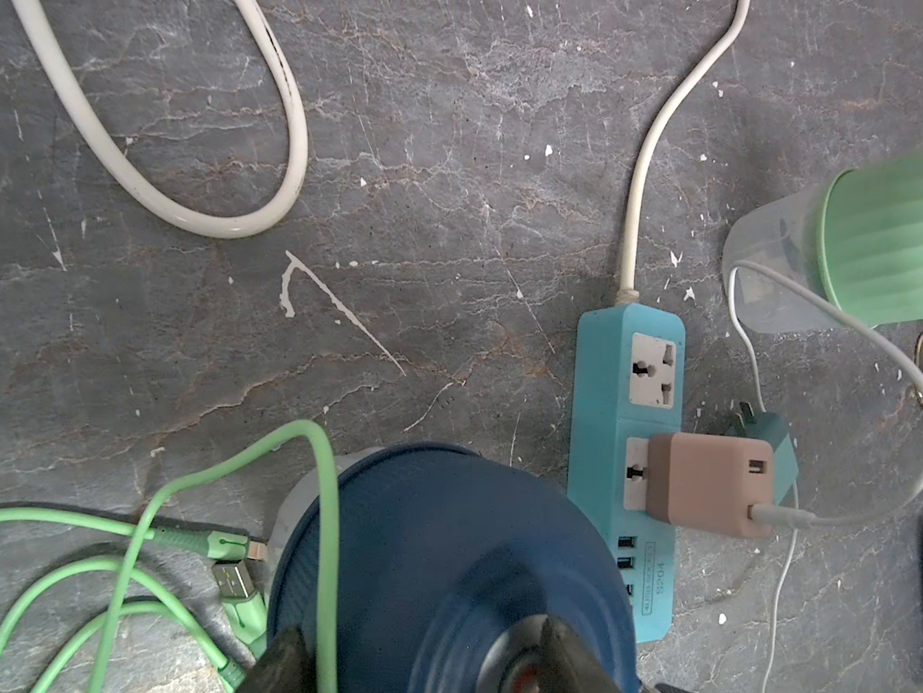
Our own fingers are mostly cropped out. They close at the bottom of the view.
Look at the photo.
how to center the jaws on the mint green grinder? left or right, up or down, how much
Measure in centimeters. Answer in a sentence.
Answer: Correction is 23.9 centimeters right and 4.7 centimeters up.
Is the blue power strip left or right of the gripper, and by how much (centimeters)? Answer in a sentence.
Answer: It's 9.3 centimeters right.
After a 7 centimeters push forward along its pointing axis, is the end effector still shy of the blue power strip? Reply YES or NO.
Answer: YES.
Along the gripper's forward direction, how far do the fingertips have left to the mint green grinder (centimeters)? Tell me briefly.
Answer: The mint green grinder: 17.8 centimeters.
